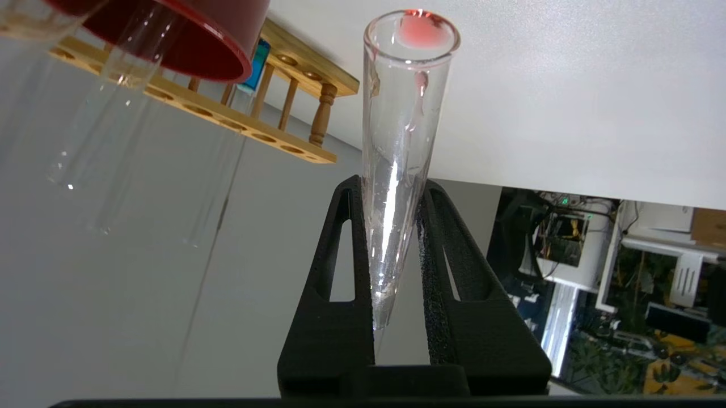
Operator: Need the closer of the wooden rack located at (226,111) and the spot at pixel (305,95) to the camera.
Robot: The wooden rack located at (226,111)
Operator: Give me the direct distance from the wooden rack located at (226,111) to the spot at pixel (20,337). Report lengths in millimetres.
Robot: Roughly 370 millimetres
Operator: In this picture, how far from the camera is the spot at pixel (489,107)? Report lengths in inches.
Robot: Roughly 13.4 inches
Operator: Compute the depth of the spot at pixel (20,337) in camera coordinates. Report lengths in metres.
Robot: Roughly 0.400 metres
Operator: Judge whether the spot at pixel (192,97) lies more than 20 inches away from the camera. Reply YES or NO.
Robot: NO
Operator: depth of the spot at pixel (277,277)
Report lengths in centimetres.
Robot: Roughly 60.1 centimetres
